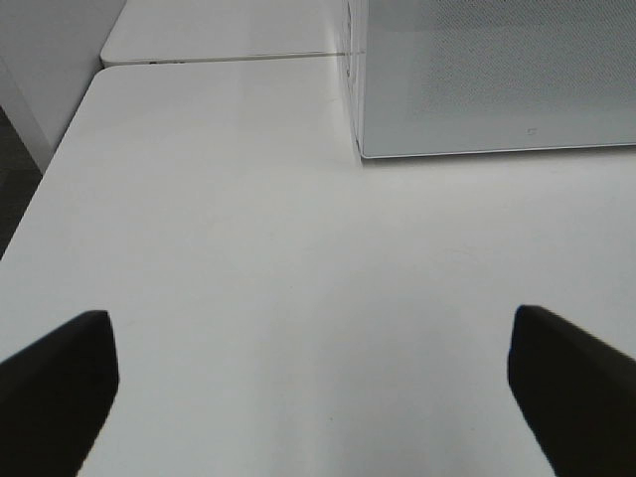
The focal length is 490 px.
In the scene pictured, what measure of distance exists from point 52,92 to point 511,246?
21.39 inches

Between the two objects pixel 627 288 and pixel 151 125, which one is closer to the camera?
pixel 627 288

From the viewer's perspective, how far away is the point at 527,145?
1.694 feet

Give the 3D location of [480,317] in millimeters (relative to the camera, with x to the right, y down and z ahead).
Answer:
(135, 83, 406)

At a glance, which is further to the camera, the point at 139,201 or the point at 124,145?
the point at 124,145

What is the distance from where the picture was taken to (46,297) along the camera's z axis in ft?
1.432

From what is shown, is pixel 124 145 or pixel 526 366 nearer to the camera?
pixel 526 366

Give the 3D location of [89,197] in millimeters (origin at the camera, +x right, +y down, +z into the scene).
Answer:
(-238, -21, 521)

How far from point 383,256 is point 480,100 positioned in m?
0.178

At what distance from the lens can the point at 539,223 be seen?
1.539 ft

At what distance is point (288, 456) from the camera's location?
0.341 m

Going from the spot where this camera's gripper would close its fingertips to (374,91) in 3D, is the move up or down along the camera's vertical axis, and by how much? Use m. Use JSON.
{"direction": "up", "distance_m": 0.148}

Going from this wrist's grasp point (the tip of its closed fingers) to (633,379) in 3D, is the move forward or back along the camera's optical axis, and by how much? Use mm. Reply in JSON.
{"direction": "back", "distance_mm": 36}

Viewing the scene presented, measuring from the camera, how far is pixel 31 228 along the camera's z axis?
0.493 meters

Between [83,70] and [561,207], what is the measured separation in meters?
0.613

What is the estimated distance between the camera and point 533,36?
16.80 inches

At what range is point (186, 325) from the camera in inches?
16.25

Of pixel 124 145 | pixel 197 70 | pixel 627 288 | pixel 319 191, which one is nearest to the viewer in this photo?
pixel 627 288

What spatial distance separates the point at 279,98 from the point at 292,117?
0.146 feet

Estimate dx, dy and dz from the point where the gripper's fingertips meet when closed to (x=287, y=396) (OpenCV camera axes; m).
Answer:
(-0.021, 0.103, 0.248)

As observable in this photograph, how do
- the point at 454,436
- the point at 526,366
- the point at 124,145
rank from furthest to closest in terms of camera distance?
the point at 124,145
the point at 454,436
the point at 526,366

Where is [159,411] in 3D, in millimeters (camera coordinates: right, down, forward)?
(-116, 144, 365)

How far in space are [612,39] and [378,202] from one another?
249 mm

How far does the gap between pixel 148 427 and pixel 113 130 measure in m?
0.371

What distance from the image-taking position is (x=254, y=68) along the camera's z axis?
26.62 inches

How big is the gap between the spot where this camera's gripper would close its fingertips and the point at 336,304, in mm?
303

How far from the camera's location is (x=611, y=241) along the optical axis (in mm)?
451
